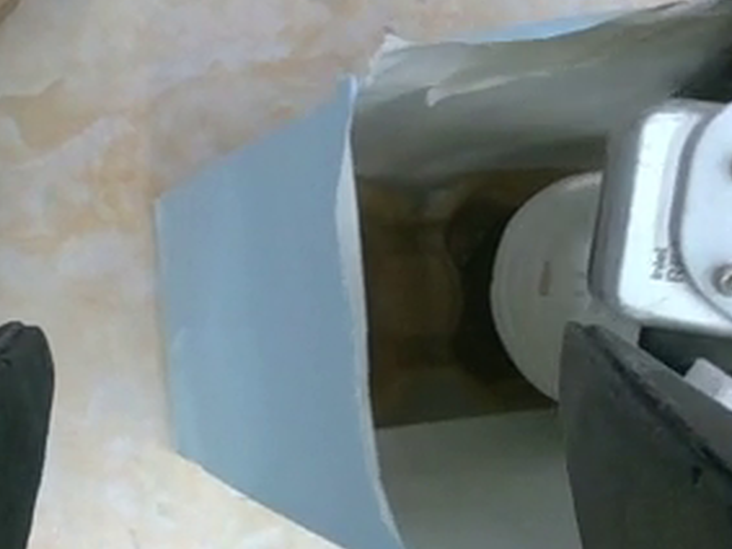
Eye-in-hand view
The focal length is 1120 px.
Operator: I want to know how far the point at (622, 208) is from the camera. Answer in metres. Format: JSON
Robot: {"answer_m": 0.199}
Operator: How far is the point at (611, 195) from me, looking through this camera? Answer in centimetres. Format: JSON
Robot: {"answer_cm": 20.3}
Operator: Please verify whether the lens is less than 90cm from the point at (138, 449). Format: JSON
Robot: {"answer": true}
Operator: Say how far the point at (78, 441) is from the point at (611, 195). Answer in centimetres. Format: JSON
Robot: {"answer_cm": 32.1}
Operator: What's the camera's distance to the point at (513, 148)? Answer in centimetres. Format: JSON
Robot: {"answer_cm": 41.5}
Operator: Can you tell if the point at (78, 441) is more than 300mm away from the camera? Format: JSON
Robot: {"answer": true}
